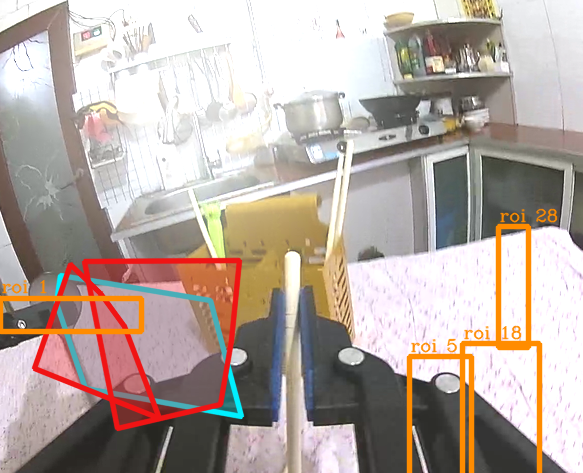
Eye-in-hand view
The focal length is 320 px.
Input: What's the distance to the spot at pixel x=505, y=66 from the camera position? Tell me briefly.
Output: 4.2 feet from the camera.
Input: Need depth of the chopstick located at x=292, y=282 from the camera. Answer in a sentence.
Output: It's roughly 0.4 feet from the lens.
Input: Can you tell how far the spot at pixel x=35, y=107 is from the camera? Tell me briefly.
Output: Around 3.5 feet.
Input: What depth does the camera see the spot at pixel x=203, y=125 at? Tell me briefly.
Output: Around 4.4 feet.
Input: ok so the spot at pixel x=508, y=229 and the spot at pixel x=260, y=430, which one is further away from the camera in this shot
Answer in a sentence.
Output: I'd go with the spot at pixel x=508, y=229.
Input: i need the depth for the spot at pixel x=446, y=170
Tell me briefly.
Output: 4.1 feet from the camera.
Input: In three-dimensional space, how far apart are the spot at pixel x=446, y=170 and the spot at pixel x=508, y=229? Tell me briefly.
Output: About 1.4 feet, straight-line.
